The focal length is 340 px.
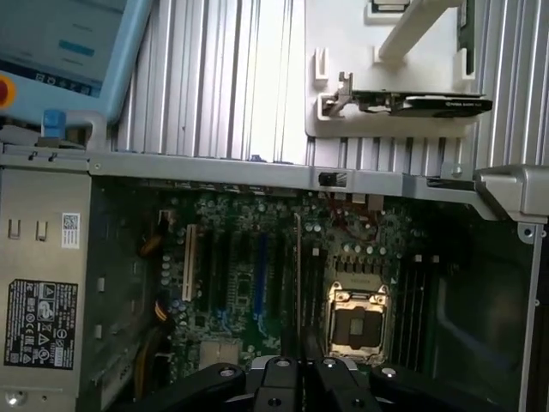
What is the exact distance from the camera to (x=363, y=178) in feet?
0.79

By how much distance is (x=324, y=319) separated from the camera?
392 mm

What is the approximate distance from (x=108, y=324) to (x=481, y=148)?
449mm

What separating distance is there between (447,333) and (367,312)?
87mm

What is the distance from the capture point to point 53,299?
0.24 meters

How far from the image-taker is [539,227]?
9.49 inches

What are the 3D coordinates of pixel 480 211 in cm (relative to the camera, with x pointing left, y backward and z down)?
(-15.8, -25.6, 0.1)

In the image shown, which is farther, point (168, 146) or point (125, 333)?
point (168, 146)

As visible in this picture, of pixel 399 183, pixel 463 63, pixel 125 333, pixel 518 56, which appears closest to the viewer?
pixel 399 183

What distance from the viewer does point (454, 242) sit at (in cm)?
36.8

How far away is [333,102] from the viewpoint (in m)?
0.35

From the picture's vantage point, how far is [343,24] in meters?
0.40

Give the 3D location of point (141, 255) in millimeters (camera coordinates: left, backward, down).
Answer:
(130, -330, 44)

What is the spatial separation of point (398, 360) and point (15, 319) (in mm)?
378

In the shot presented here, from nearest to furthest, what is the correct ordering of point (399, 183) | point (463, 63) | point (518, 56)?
point (399, 183) → point (463, 63) → point (518, 56)

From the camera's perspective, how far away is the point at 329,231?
392 mm

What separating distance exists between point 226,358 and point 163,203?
0.19m

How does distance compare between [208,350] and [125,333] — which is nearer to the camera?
[125,333]

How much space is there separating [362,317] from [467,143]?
0.806 ft

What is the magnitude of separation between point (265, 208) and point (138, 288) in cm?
16.1

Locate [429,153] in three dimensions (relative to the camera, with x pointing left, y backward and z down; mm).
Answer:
(-189, -409, -69)

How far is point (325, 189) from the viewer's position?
0.789 feet
